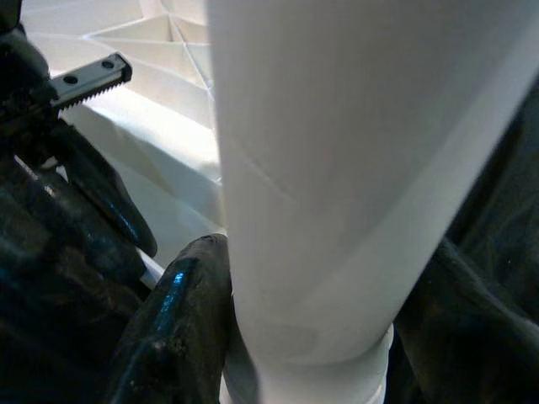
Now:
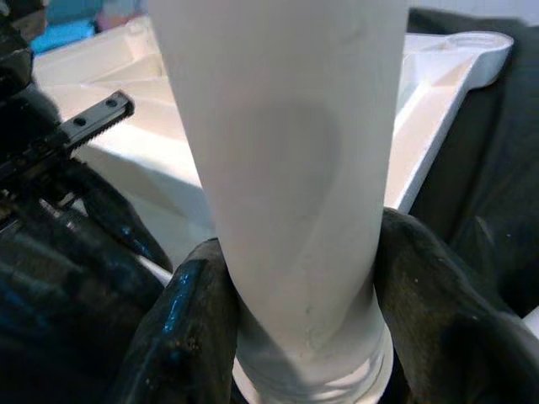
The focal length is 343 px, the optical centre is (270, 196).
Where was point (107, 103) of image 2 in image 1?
[103, 64]
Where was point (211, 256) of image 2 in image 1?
on the gripper
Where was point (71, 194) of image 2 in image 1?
[53, 159]
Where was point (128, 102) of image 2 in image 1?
[126, 66]
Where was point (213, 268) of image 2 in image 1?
on the gripper
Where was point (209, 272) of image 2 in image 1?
on the gripper
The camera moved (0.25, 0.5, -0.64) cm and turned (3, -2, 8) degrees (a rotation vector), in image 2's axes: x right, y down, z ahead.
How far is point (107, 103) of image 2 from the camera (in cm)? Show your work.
Match in image 1: (103, 64)
Lens distortion: small
Without the rotation = (103, 64) rotated by (-3, 2, -8) degrees = (105, 109)
Shift in y = 109 - 103 = 6 px, too small to triangulate
Depth ≈ 18.4 cm
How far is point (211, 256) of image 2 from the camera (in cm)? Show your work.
Match in image 1: it moves with the camera, so can't triangulate
Depth ≈ 7.6 cm
